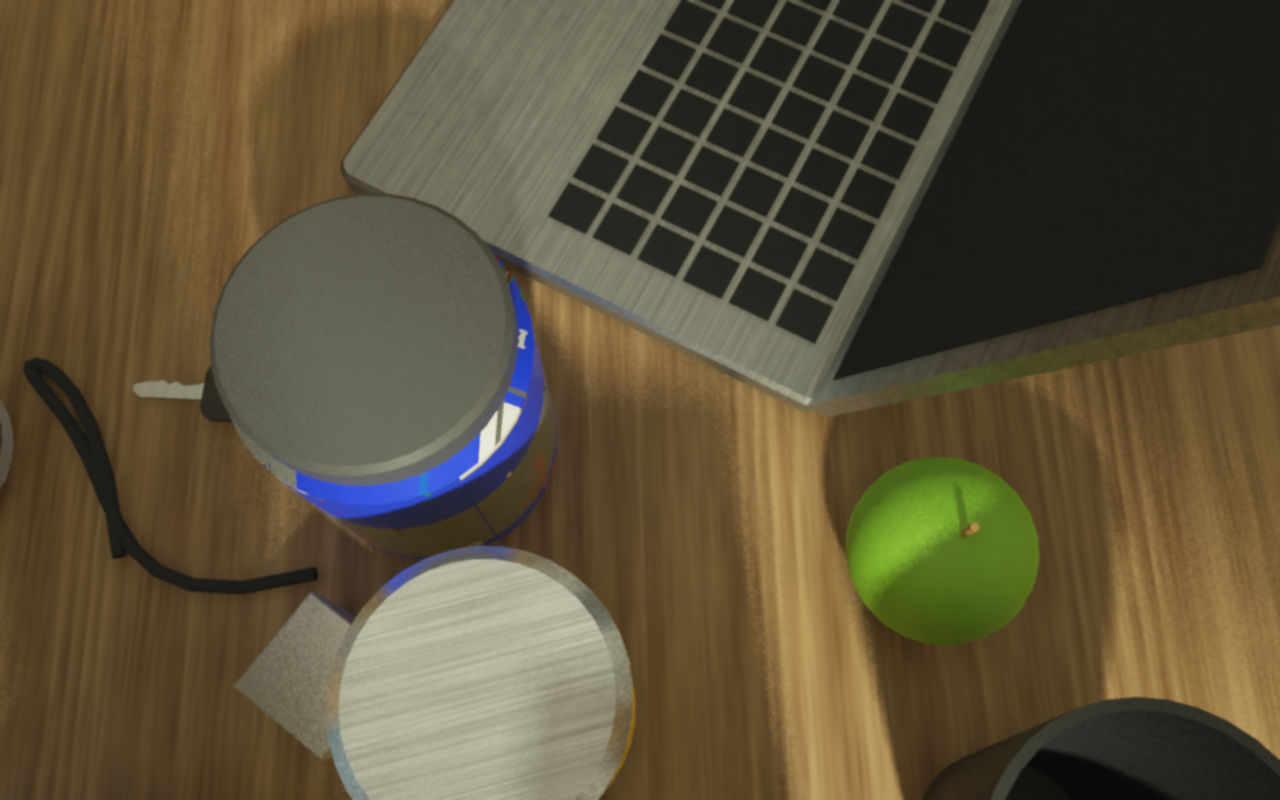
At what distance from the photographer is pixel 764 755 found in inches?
13.88

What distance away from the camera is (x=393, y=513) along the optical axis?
294 mm

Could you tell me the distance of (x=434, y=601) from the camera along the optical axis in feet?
0.851

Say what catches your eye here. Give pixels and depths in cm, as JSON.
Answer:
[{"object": "can", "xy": [481, 684], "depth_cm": 25.3}]

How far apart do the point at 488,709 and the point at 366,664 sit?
3.2 centimetres

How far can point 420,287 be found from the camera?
0.280 m

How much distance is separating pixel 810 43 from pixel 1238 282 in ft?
0.806

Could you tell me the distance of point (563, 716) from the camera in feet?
0.824

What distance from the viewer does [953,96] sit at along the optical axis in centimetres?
41.7

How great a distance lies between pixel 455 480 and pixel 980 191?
19.8 centimetres

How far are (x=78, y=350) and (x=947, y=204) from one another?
323mm

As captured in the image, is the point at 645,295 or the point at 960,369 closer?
the point at 960,369

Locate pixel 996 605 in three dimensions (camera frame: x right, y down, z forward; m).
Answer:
(0.108, 0.062, 0.321)

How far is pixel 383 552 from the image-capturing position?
37.4cm

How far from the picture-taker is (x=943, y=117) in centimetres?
41.4

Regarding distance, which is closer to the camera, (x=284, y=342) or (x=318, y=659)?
(x=284, y=342)

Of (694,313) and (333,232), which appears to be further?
(694,313)

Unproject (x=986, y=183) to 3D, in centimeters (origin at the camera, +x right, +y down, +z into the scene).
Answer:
(11.5, -7.2, 35.2)
